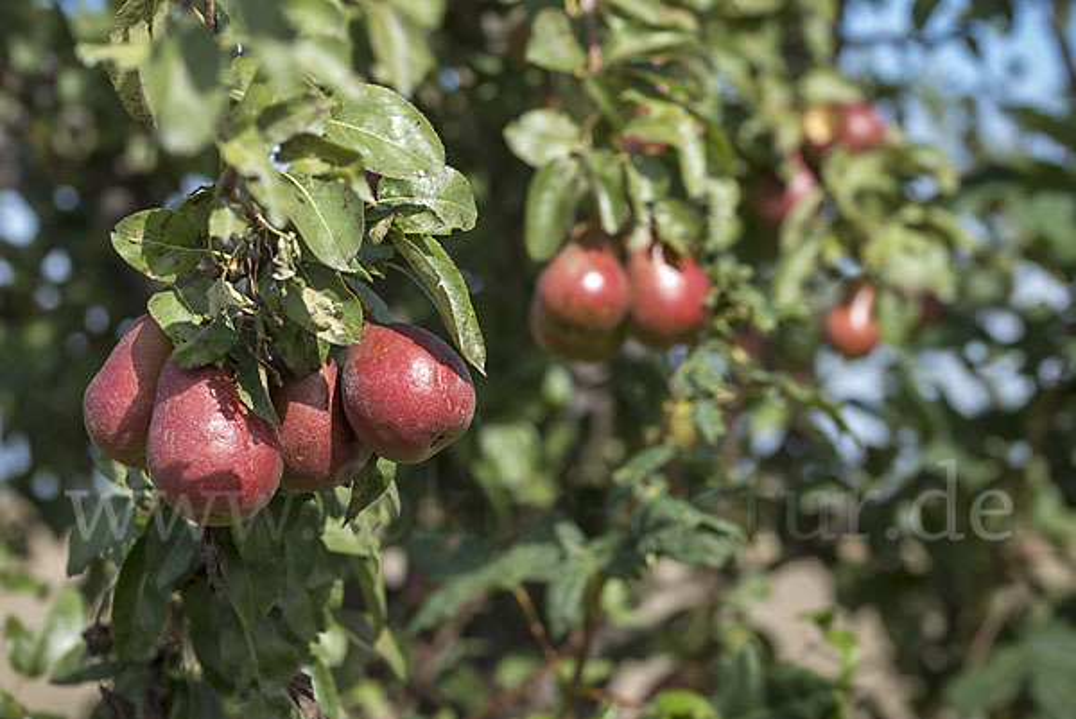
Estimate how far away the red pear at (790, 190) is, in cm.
244.6
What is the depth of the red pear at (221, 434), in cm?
158.9
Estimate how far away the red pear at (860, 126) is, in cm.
249.7
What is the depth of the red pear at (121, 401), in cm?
161.5
